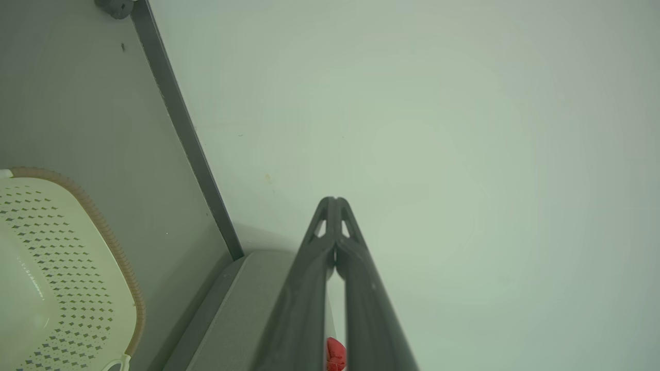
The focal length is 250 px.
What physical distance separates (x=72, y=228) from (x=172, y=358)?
44.9 centimetres

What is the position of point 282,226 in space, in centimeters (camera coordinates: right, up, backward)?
(-14.9, -9.2, -77.2)

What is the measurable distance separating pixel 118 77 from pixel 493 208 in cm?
92.8

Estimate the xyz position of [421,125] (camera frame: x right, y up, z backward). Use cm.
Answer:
(20.8, 16.5, -57.3)

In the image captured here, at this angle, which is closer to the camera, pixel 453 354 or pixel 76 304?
pixel 76 304

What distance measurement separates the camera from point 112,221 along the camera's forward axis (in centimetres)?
49.1

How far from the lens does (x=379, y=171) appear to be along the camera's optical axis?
0.65 meters

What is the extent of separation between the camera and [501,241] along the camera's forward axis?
0.69m

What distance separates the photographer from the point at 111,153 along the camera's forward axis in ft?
1.62

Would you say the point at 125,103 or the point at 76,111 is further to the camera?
the point at 125,103

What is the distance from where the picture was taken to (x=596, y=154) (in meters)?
0.54

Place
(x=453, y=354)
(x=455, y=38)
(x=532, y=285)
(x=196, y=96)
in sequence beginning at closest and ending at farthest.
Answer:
(x=455, y=38), (x=196, y=96), (x=532, y=285), (x=453, y=354)

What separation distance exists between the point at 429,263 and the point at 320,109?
55.4 centimetres

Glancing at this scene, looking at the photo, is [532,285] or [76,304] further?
[532,285]

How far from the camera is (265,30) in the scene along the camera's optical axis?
20.31 inches

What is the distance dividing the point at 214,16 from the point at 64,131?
1.180 ft

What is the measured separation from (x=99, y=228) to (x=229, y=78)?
41.1 centimetres

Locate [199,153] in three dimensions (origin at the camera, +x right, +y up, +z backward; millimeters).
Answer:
(-357, 120, -678)

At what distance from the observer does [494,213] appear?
650 millimetres

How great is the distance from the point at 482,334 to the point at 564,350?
31.9 centimetres

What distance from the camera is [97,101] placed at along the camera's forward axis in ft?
1.53

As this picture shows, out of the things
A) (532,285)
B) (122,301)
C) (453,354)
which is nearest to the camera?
(122,301)

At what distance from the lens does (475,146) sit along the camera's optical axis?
0.57 m
